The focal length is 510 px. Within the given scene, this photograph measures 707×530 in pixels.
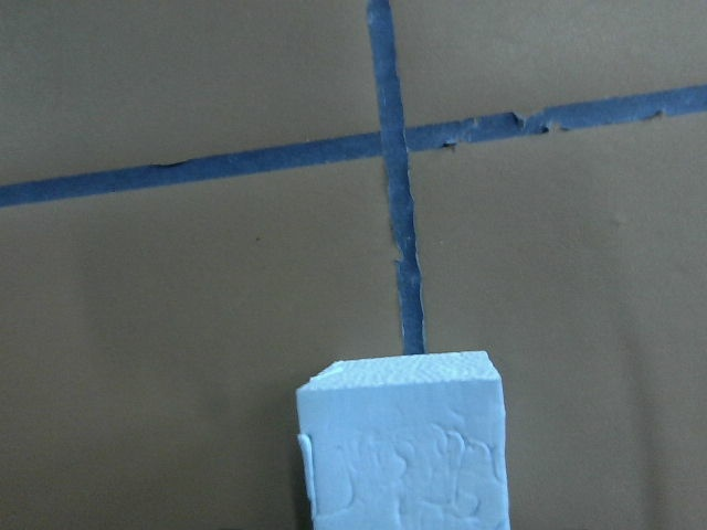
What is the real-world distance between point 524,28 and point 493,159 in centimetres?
5.2

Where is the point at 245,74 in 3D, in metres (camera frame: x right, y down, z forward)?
(-0.046, -0.080, 0.215)

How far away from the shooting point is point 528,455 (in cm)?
19.5

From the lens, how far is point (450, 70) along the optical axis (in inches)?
7.96

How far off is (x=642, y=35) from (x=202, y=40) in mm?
176

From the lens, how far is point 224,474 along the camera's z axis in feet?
0.70

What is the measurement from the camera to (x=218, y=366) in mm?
215

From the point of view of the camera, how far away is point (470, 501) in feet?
0.46

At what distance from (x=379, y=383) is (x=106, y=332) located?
138 millimetres

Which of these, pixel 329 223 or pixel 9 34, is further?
pixel 9 34

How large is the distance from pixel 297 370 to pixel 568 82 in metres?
0.15

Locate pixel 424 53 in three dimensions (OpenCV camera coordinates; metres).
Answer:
(0.028, -0.084, 0.204)

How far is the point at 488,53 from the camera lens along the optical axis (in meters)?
0.20

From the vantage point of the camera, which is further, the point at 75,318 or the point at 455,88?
the point at 75,318

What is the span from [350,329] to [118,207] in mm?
115

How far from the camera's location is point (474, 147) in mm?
200

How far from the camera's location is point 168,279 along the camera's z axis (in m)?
0.22

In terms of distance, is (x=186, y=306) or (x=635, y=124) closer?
(x=635, y=124)

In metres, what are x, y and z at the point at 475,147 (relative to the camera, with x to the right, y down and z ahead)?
(0.047, -0.046, 0.200)

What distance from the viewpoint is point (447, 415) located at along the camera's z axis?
0.14 meters

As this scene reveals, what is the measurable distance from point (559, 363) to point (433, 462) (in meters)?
0.08
